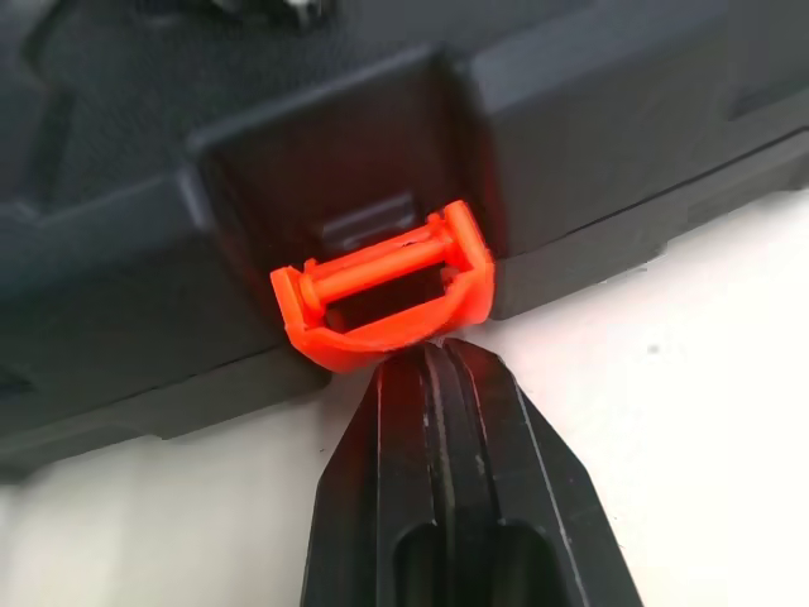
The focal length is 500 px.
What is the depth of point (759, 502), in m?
0.082
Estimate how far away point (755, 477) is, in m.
0.084
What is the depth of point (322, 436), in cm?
10.4
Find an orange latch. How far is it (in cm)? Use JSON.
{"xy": [450, 240], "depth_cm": 7.1}
